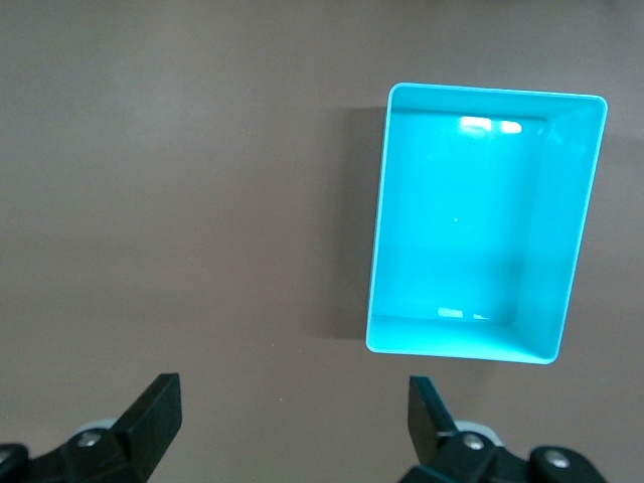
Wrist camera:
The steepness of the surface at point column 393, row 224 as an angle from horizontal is 1 degree.
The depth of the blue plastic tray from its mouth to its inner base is 0.10 metres.
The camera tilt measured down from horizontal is 79 degrees.
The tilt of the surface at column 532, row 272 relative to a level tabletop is 88 degrees.
